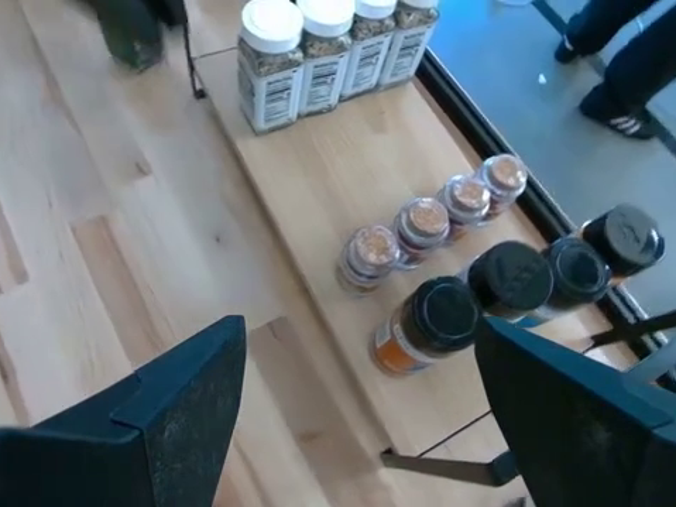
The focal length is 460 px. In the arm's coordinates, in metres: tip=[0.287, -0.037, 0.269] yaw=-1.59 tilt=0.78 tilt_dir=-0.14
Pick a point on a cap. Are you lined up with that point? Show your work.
Cap: at (273, 30)
Spot straight below the gripper: (289, 419)
Gap right in the image ~ -0.030 m
Gap up in the image ~ 0.250 m
Image right, in the arm's axes = (cos(yaw), sin(yaw)) = (cos(-1.59), sin(-1.59)) = (-0.019, -1.000)
Image up, in the arm's axes = (-sin(yaw), cos(yaw)) = (1.000, -0.019)
Move = gap right * image right + gap up * image up = -0.030 * (-0.019, -1.000) + 0.250 * (1.000, -0.019) = (0.251, 0.025) m
New position = tip + move = (0.287, -0.037) + (0.251, 0.025) = (0.538, -0.012) m
Length of the move = sqrt(0.251**2 + 0.025**2) = 0.252 m
Lined up (within 0.02 m)? 0.252 >= 0.02, so no
